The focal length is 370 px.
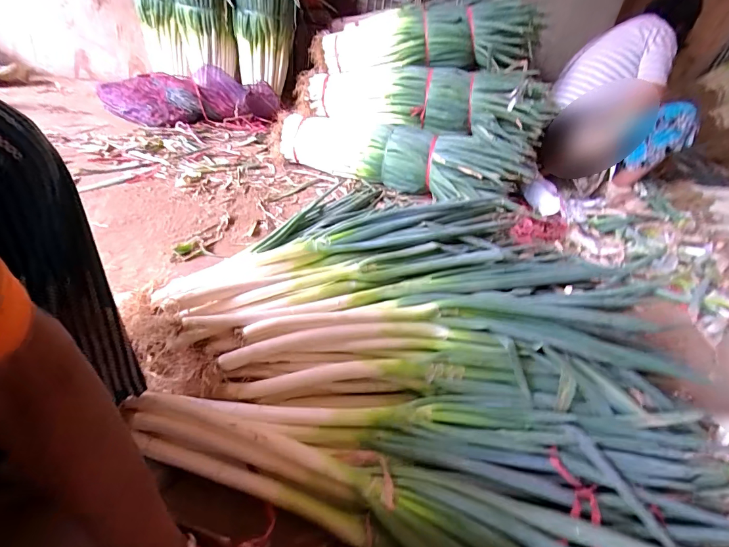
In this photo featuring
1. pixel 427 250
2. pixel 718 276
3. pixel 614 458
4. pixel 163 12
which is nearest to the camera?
pixel 614 458

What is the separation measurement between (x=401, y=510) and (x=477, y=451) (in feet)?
0.469

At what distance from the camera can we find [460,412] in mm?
540

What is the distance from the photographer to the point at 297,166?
145.0 cm

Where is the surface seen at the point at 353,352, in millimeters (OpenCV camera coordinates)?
(-19, 132, 609)

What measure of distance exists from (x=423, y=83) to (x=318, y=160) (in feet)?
1.536

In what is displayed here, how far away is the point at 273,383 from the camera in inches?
21.79

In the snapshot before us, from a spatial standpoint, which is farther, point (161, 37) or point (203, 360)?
point (161, 37)

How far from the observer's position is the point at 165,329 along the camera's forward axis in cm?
51.3

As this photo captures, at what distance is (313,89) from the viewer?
1411mm

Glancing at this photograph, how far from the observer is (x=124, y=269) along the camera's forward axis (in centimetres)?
83.9

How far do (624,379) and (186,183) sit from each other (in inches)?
50.21

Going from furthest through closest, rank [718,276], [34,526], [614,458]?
[718,276], [614,458], [34,526]

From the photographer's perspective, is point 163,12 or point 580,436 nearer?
point 580,436

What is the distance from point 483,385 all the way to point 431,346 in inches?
3.91

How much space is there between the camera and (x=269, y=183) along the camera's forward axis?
1.295 meters

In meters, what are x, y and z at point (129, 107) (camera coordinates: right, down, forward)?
(-1.080, -0.763, 1.681)

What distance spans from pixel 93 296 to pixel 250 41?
2.172 meters

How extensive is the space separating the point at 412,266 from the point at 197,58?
2.250m

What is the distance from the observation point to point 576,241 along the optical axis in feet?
4.061

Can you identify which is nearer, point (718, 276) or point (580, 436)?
point (580, 436)

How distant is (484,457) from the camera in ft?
1.663

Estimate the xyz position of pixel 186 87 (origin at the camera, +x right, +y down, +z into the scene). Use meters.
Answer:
(-0.836, -0.873, 1.720)
